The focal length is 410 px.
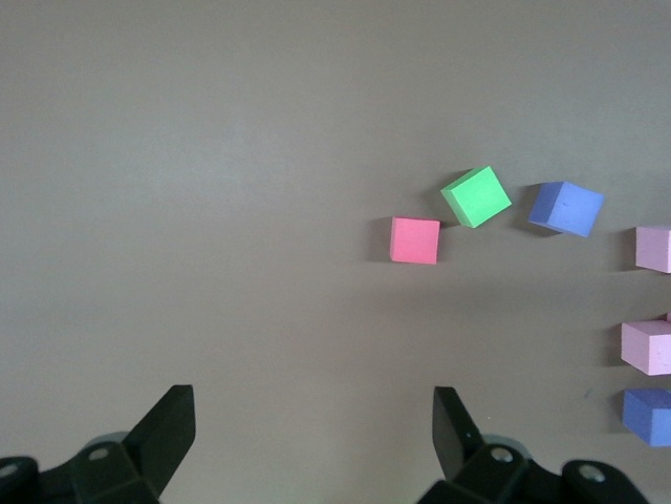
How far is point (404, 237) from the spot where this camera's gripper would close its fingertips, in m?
0.415

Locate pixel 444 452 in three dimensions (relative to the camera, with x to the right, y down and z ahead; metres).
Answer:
(0.035, 0.064, 0.133)

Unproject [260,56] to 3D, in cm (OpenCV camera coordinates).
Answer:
(-11.3, -28.8, 58.3)

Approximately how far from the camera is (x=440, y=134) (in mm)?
595

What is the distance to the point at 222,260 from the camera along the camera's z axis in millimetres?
626

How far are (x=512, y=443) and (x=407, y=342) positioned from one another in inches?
9.71

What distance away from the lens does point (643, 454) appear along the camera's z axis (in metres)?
0.663

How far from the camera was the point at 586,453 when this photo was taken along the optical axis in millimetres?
664

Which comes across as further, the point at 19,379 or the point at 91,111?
the point at 19,379

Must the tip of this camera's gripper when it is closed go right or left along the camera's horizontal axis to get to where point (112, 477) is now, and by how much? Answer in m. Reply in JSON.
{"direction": "left", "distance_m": 0.043}

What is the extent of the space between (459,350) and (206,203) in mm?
455

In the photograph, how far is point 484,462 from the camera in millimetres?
103

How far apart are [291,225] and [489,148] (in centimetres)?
31.4

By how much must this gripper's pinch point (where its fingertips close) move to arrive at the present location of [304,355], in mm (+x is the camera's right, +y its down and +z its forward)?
(-44, 95, 482)

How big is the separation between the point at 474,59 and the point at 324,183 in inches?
10.98

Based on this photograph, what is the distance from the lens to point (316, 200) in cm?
61.1

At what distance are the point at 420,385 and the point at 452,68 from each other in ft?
1.586

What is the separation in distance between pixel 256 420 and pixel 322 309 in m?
0.218

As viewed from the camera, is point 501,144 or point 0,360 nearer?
point 501,144

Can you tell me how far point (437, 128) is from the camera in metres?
0.594

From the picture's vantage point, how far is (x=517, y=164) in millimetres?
600

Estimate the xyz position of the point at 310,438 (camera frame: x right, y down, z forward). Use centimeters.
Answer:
(-4.6, 29.9, 66.6)

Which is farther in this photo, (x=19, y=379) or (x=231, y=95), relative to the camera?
(x=19, y=379)

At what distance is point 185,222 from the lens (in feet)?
2.027

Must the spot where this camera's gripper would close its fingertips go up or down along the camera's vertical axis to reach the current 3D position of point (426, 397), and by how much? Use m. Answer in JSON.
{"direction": "down", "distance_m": 0.165}
